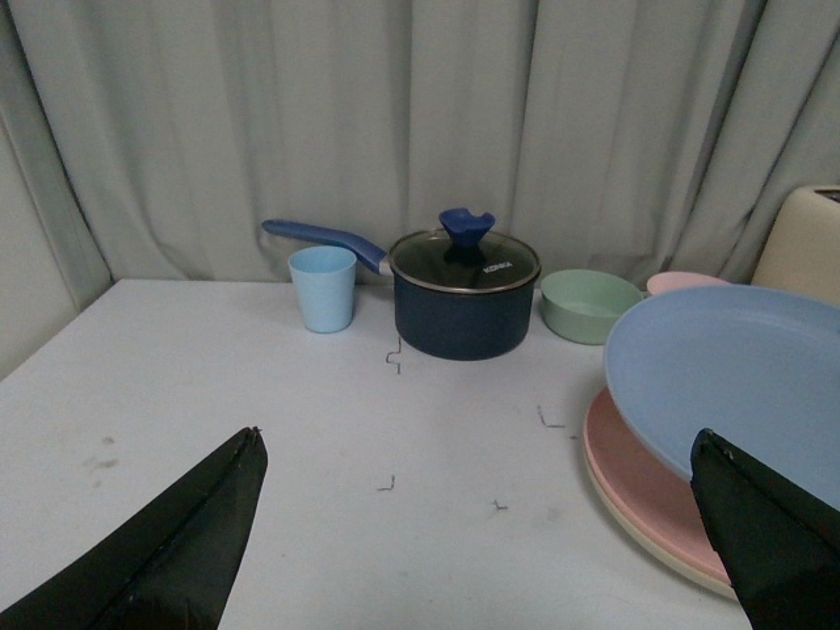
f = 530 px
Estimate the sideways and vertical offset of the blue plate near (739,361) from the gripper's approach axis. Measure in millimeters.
It's 241 mm to the right and 160 mm down.
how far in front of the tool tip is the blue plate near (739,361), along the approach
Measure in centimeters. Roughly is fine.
The blue plate near (739,361) is 26 cm ahead.
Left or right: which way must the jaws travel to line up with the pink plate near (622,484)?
Confirmed: right.
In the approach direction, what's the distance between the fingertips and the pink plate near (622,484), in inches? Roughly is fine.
It's 8 in.
